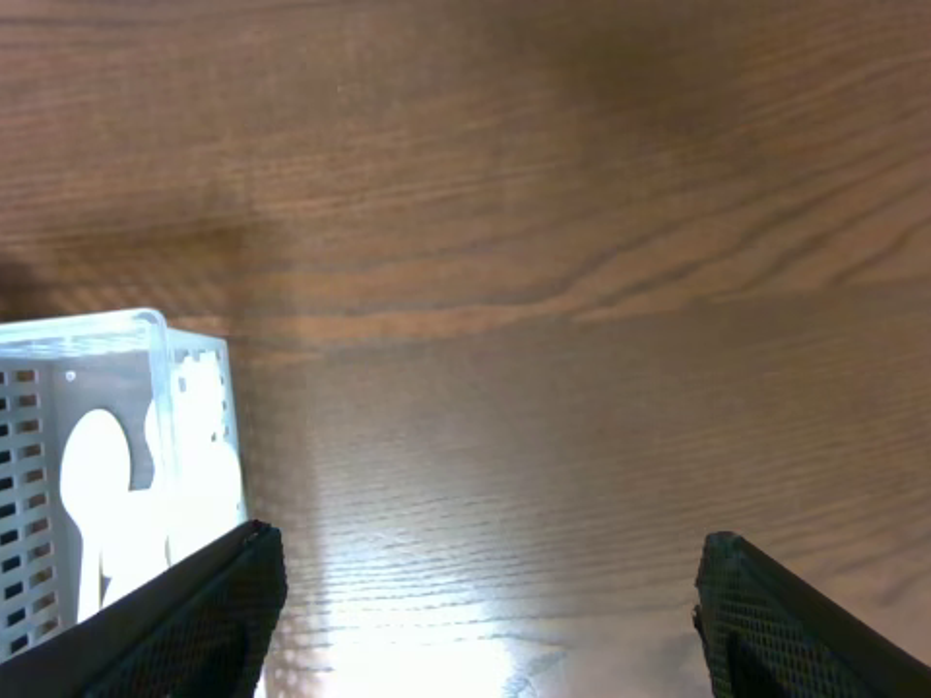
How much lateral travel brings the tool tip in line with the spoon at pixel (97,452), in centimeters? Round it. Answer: left: 22 cm
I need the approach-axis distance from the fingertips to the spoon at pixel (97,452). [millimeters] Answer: 217 mm
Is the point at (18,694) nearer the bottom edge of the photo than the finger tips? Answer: yes
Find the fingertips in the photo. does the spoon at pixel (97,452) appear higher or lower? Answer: higher
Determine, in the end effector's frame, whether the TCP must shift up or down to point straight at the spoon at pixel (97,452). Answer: down
